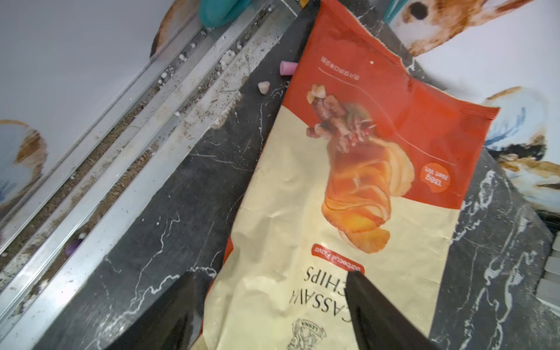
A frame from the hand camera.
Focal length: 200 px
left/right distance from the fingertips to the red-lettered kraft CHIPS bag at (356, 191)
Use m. Right: 0.07 m.
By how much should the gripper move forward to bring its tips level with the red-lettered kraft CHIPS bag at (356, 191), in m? 0.07 m.
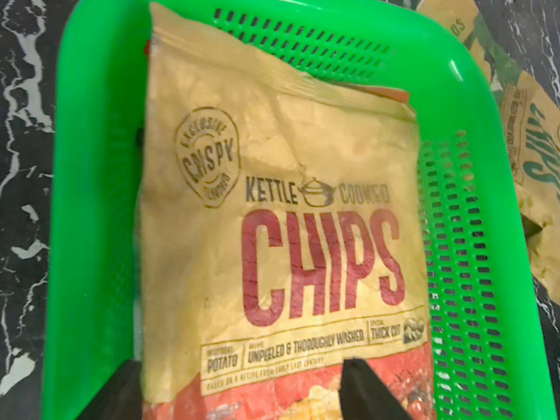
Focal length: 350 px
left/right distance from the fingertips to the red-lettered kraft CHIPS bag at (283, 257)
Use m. Right: 0.02 m.
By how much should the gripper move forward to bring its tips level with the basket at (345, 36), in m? 0.17 m.
